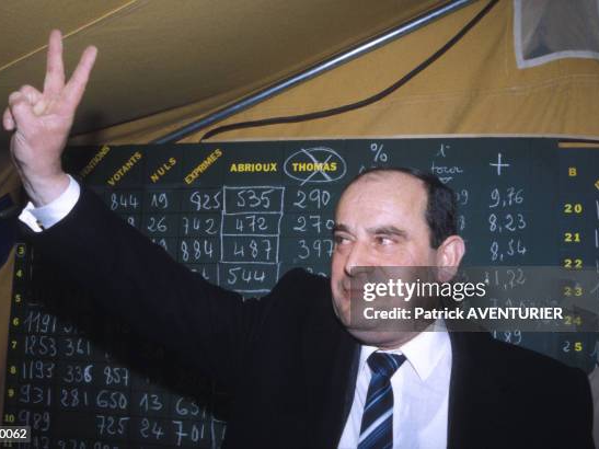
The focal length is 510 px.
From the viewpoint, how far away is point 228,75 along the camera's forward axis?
2.23 metres

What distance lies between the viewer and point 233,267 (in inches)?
87.2

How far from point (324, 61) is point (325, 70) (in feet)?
0.14

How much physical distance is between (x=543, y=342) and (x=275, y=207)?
1223 millimetres

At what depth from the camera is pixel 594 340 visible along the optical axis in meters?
2.01

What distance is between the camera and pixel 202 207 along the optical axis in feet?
7.43

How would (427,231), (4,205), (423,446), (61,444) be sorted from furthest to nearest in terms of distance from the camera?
1. (4,205)
2. (61,444)
3. (427,231)
4. (423,446)

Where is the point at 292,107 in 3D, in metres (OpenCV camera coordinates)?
(-0.03, -0.56, 2.44)

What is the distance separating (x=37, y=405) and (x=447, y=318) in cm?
182

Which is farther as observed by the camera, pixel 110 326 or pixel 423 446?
pixel 110 326

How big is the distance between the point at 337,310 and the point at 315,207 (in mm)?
942

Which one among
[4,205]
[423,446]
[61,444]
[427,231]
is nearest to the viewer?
[423,446]

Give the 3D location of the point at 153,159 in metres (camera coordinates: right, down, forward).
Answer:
(-0.67, -0.30, 2.32)

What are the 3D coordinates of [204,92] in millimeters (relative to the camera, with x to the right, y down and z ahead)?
(-441, -611, 2332)

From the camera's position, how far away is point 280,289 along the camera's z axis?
4.91 ft

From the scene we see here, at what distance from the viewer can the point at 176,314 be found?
50.8 inches

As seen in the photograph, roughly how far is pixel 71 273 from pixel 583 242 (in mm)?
1926

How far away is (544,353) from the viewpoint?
2.00 m

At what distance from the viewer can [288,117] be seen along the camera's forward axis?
2.42 meters

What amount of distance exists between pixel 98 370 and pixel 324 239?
3.80ft

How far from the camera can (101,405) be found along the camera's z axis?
2.19 metres

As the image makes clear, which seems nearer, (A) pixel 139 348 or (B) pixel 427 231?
(B) pixel 427 231
